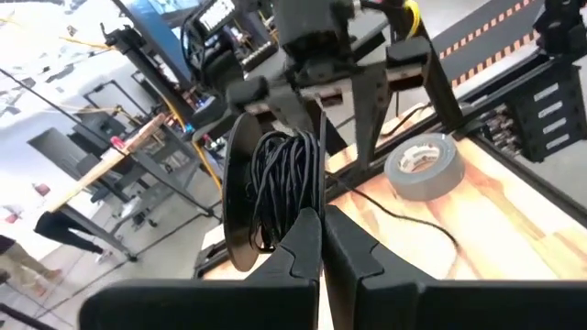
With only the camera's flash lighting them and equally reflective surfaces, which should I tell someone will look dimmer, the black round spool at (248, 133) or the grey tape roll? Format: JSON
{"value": "the grey tape roll"}

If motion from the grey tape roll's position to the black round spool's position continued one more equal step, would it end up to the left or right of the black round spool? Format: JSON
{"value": "left"}

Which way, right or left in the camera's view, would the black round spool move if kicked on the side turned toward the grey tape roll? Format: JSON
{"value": "left"}

